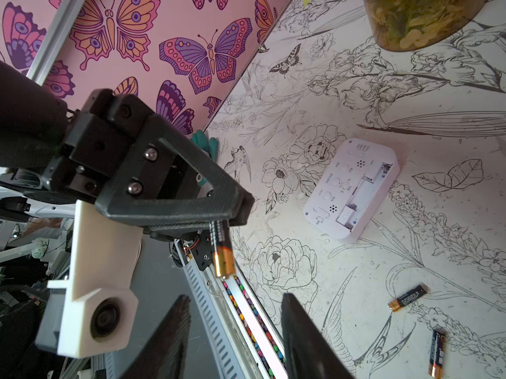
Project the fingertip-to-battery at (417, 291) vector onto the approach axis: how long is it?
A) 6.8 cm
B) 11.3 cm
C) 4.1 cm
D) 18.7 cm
B

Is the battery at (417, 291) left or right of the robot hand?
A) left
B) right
B

